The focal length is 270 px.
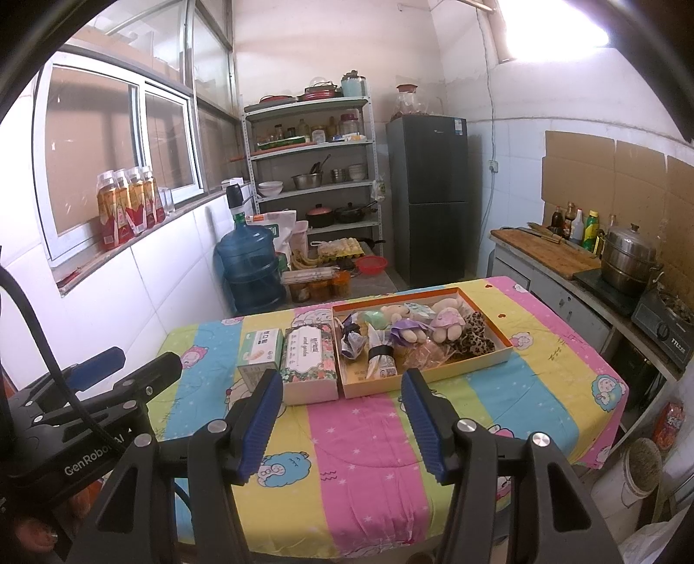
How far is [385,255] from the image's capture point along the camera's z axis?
255.3cm

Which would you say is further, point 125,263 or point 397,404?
point 125,263

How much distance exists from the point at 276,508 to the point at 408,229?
6.884ft

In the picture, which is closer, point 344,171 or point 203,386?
point 203,386

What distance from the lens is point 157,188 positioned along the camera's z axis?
60.4 centimetres

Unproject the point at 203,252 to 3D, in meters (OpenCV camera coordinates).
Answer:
(-0.568, -0.207, 0.960)

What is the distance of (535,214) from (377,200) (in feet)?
4.038

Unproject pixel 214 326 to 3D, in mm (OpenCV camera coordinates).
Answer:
(-328, 59, 617)

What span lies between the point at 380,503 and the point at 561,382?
0.362 meters

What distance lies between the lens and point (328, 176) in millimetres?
2200

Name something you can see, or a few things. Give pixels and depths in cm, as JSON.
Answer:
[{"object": "orange-rimmed cardboard tray", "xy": [505, 347], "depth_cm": 41.2}, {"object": "small green-and-white box", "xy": [258, 354], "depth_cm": 41.0}, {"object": "floral box", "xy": [309, 360], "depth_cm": 39.7}, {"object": "striped cartoon tablecloth", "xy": [360, 434], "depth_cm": 33.8}]

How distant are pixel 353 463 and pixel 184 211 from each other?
37.34 inches

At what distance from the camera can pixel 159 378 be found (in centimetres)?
12.4

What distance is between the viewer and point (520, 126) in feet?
4.091

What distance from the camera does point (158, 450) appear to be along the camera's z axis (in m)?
0.065

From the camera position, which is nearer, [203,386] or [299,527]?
[299,527]

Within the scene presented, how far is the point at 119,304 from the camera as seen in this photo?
1.441 feet

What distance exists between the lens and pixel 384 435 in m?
0.332
